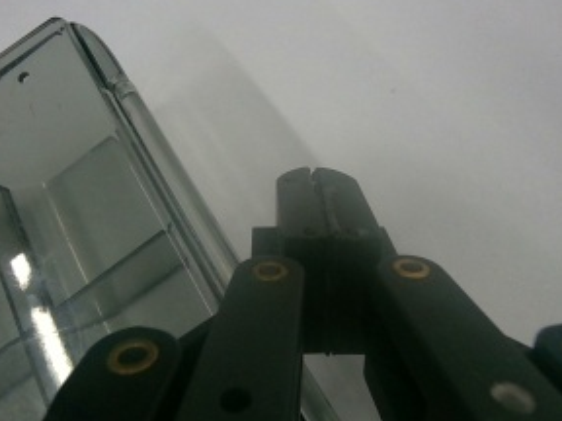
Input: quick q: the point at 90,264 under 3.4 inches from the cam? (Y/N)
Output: N
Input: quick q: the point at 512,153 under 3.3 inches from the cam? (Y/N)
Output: N
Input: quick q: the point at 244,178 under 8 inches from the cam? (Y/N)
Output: Y
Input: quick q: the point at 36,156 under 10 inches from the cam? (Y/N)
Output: Y
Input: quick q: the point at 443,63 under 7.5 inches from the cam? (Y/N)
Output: Y
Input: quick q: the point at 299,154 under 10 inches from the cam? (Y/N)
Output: Y
